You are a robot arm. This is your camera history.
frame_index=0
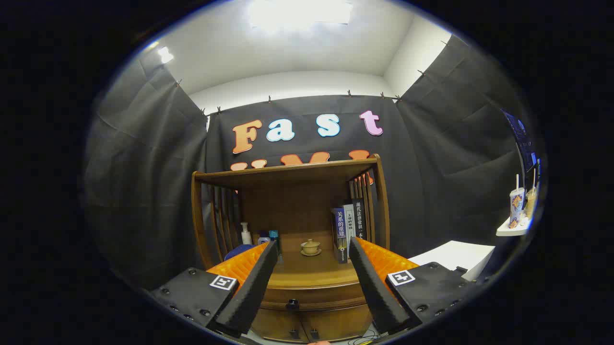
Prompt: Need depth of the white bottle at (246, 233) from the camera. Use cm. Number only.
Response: 67.2

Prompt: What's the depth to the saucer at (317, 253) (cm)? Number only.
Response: 65.9

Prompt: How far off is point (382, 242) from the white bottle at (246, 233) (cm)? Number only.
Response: 62.6

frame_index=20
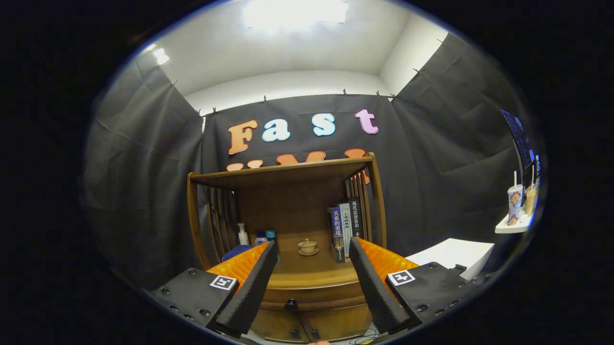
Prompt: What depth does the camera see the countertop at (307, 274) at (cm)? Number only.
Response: 47.1

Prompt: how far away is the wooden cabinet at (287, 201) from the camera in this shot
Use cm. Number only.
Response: 78.4

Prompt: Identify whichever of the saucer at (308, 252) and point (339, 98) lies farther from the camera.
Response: point (339, 98)

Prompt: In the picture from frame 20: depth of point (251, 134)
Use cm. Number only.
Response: 123.6

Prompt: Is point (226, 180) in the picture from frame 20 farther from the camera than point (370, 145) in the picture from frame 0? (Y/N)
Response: N

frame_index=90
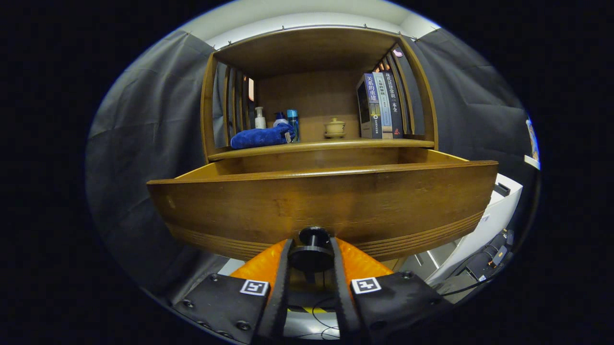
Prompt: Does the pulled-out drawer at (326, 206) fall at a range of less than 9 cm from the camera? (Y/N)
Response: N

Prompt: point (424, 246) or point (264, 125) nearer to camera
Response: point (424, 246)

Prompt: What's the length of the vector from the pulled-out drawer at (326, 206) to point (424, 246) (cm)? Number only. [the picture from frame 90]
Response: 15.5

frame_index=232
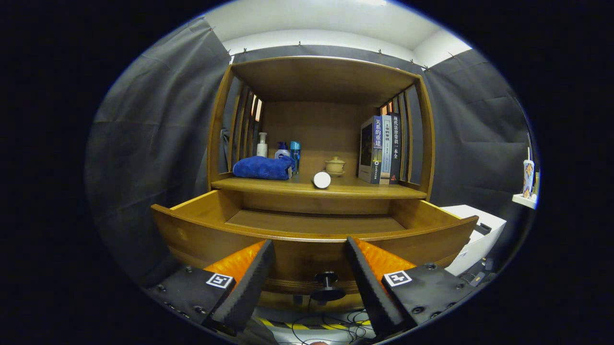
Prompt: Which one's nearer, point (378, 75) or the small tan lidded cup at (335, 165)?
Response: point (378, 75)

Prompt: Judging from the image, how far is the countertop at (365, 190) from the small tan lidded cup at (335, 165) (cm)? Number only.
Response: 24.6

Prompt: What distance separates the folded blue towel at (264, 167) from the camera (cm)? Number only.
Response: 47.6

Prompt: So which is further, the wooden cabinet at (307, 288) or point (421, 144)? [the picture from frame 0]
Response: point (421, 144)

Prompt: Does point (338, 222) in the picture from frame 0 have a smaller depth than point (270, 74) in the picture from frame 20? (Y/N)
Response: Y

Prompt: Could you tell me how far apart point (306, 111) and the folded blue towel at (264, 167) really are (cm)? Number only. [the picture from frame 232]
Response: 39.5

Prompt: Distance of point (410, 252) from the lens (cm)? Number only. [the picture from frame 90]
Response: 14.1

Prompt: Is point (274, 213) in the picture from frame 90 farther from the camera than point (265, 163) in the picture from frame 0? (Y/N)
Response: N

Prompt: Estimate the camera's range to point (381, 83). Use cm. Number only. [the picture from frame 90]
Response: 35.5

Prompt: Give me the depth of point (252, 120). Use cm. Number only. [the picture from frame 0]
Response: 128.6

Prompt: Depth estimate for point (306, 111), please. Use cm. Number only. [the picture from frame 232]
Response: 67.6

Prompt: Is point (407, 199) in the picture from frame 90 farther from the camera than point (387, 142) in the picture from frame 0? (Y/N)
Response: N

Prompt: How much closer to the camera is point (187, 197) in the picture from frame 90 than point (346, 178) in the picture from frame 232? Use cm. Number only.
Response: 45.5

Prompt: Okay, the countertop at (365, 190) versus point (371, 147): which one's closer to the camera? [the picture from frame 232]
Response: countertop at (365, 190)

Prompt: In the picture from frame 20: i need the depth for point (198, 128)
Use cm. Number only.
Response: 115.9

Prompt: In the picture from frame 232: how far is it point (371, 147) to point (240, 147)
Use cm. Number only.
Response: 46.7

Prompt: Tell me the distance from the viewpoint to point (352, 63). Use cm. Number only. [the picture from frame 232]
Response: 31.8

